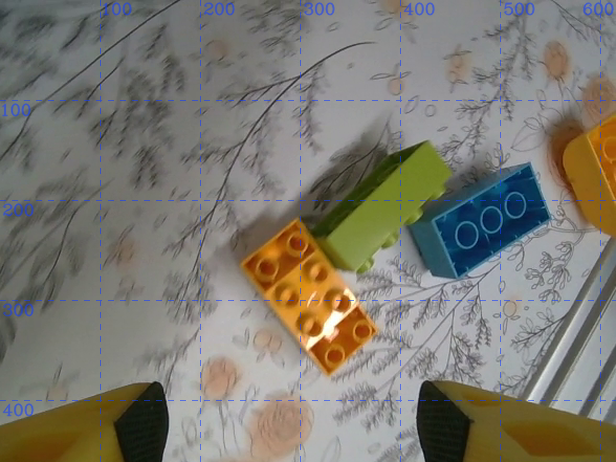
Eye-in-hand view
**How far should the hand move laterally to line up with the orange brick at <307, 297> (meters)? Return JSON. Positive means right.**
{"right_m": 0.008}

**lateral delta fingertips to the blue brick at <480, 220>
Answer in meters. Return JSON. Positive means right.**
{"right_m": 0.090}

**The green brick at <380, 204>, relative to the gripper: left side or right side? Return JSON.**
{"estimate": "right"}

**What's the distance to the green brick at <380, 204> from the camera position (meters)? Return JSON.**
{"estimate_m": 0.167}

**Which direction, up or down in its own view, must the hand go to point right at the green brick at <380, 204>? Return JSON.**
{"estimate": "up"}

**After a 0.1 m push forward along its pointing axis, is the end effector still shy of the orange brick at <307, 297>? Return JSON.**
{"estimate": false}

